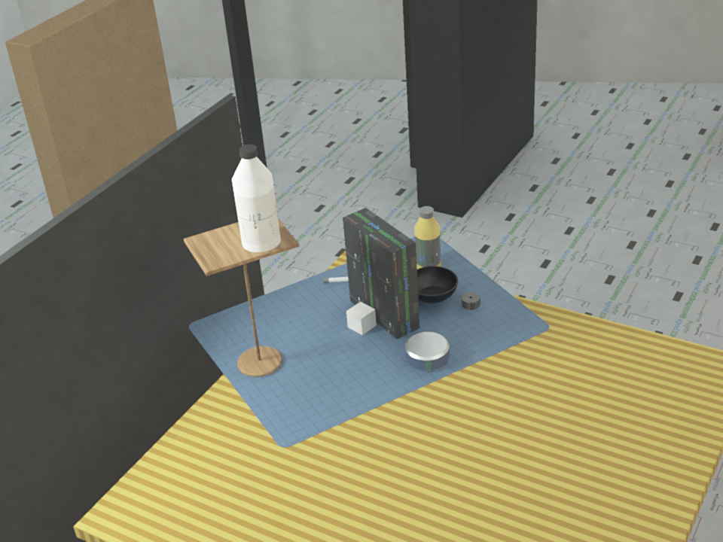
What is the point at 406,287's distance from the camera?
2067 mm

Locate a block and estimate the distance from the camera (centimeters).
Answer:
[361,318], 211.8 centimeters

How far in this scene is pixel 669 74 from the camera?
5.039m

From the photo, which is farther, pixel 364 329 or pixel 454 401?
pixel 364 329

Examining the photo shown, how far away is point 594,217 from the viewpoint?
4.144 metres

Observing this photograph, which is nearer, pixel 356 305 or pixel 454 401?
pixel 454 401

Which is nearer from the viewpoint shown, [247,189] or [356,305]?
[247,189]

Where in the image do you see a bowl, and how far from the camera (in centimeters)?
(435, 284), 225.3 centimeters

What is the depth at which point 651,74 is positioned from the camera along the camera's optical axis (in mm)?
5055

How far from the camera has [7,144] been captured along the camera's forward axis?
4996mm

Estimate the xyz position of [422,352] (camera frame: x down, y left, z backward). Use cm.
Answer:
(15.5, -11.7, -202.6)

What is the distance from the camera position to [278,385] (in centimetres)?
202.9

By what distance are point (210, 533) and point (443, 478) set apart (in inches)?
15.66

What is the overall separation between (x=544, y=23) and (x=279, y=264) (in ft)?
6.223

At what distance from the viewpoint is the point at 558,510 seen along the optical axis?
1.732 metres

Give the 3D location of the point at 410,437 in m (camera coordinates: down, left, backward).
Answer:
(0.296, -0.086, -1.892)

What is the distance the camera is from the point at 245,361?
6.833 feet

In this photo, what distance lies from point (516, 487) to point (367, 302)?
0.547 meters

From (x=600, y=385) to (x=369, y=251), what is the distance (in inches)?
19.88
